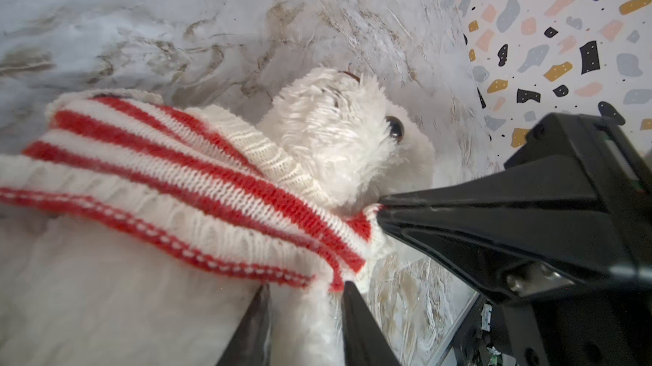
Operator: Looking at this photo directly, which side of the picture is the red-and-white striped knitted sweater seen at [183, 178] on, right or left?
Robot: left
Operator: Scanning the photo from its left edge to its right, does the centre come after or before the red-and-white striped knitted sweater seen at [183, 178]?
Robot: after
